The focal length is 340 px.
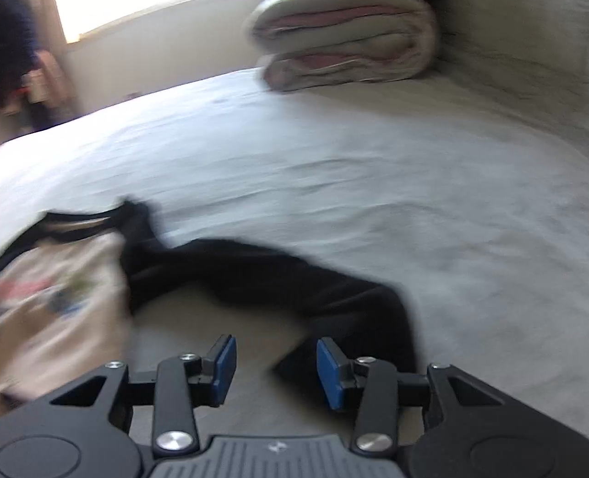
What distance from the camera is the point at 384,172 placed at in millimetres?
419

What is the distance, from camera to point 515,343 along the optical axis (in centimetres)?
20.4

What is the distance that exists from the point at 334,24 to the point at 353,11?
0.216 ft

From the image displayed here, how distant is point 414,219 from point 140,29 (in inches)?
95.80

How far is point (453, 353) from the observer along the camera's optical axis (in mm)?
212

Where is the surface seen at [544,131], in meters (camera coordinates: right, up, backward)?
(0.425, 0.188, -0.443)

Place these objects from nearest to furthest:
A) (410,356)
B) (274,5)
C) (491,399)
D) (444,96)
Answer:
1. (491,399)
2. (410,356)
3. (444,96)
4. (274,5)

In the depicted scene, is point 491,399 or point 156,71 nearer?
point 491,399

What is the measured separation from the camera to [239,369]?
226mm

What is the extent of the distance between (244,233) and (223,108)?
56.1 cm

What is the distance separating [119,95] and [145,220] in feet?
7.688

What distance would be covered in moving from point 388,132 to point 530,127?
26.3 centimetres

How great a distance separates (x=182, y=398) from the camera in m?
0.070

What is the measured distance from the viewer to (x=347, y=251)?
31.2cm

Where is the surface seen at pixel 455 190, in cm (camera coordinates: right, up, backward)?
(18.8, 5.8, -36.4)

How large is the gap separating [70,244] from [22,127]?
2.485m

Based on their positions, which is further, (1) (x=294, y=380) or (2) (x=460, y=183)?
(2) (x=460, y=183)

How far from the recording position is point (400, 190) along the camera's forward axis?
14.98 inches

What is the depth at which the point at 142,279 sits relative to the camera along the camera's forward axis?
290mm

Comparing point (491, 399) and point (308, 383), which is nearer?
point (491, 399)

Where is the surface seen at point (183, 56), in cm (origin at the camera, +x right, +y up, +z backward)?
(-75.1, 129.7, -205.6)

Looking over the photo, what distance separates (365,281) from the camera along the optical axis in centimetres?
22.9

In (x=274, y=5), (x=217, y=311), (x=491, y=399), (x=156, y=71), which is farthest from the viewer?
(x=156, y=71)
